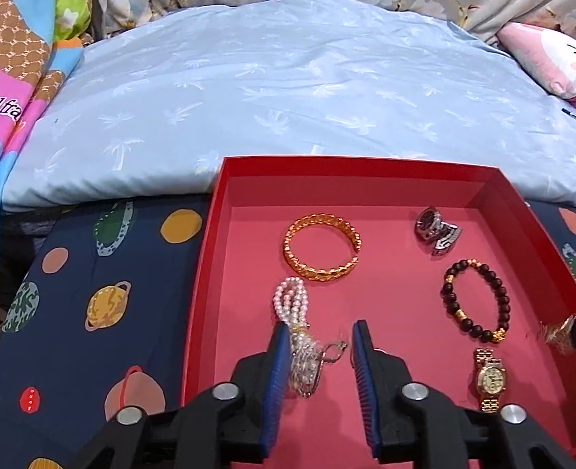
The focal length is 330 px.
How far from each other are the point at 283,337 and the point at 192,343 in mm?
57

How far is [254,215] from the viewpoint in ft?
0.860

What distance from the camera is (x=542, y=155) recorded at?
31.0 cm

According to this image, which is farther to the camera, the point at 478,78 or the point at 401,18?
the point at 401,18

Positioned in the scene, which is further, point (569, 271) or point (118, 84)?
point (118, 84)

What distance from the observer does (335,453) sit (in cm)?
14.1

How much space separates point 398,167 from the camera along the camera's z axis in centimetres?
24.6

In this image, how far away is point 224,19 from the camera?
693mm

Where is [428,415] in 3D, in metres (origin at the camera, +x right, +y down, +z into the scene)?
(0.030, 0.040, 0.059)

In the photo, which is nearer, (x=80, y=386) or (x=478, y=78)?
(x=80, y=386)

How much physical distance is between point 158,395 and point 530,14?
126.1 cm

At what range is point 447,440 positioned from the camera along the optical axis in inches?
1.98

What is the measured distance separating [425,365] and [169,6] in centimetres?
108.5

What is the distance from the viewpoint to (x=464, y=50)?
27.74 inches

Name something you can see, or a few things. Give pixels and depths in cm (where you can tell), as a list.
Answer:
- red tray (505, 198): 23.5 cm
- dark bead bracelet (476, 299)
- gold watch (491, 378): 15.3 cm
- light blue quilt (294, 102): 33.8 cm
- silver watch (438, 230): 23.6 cm
- pearl bracelet (291, 304)

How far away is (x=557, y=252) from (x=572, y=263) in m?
0.105

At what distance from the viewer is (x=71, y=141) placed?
28.6 centimetres

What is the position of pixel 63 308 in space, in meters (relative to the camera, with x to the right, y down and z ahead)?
(-0.173, 0.054, 0.201)
